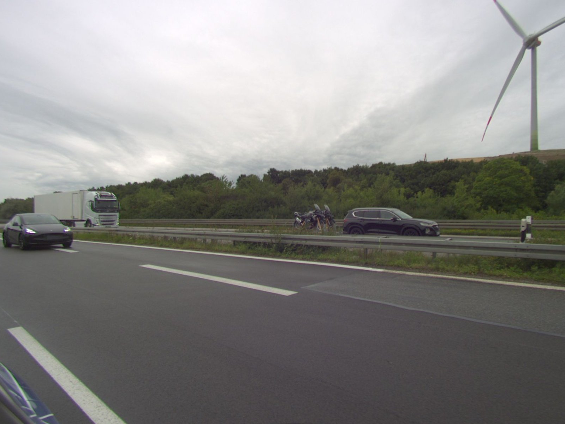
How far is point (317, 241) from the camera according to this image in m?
11.1

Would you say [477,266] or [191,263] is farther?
[191,263]

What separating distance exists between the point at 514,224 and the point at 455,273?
15.0 meters

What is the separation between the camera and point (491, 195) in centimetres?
5346

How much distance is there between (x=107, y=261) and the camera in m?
11.8

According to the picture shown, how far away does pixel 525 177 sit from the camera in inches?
2148

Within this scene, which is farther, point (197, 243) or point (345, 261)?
point (197, 243)

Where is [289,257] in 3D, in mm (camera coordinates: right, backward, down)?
(216, -11330, 1404)

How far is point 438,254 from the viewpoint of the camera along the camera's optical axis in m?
8.85

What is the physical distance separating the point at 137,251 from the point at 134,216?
134 feet

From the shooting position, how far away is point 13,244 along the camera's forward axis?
57.3ft

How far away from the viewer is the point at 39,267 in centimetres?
1076

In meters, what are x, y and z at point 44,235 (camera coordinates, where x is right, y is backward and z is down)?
(-11.85, -18.08, 1.14)

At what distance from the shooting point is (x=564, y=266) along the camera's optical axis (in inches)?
279

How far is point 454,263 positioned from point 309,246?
4.40 meters

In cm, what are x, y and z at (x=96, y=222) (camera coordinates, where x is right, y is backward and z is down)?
(-1914, -3724, 102)

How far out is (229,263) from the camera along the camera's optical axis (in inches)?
426

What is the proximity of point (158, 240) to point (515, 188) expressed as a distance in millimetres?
55697

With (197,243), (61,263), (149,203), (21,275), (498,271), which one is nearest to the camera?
(498,271)

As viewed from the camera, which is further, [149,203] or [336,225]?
[149,203]

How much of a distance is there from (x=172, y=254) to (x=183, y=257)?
1.35 m

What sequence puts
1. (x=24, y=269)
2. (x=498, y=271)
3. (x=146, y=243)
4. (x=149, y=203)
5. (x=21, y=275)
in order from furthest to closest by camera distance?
(x=149, y=203) → (x=146, y=243) → (x=24, y=269) → (x=21, y=275) → (x=498, y=271)

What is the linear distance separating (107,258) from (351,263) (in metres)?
8.51
